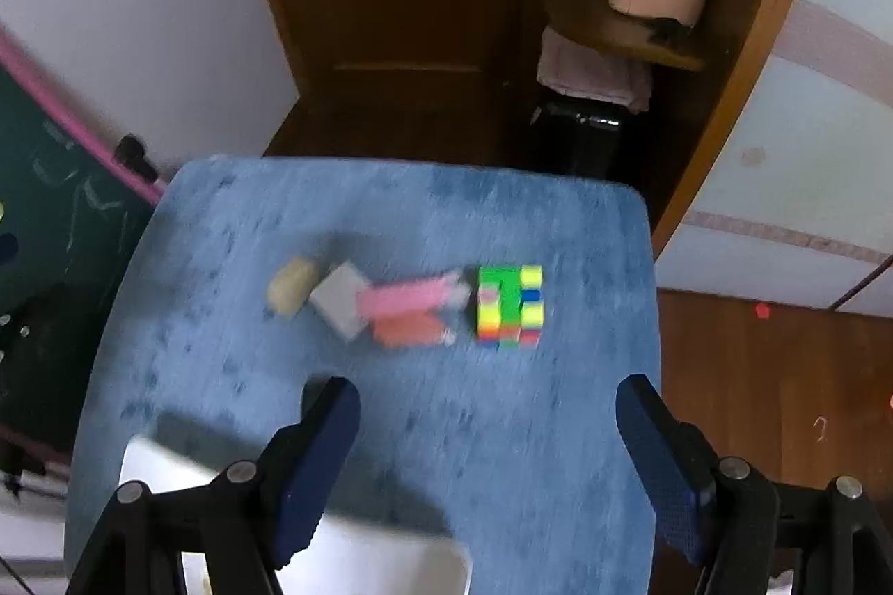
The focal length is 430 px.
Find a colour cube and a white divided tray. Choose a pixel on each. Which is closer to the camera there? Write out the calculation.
Colour cube: at (511, 310), depth ≈ 35.7 cm
White divided tray: at (411, 580), depth ≈ 28.8 cm
Compare the depths: 28.8 < 35.7
Answer: white divided tray
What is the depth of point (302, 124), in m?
1.482
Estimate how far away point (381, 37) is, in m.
1.246
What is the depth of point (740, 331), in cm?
110.0
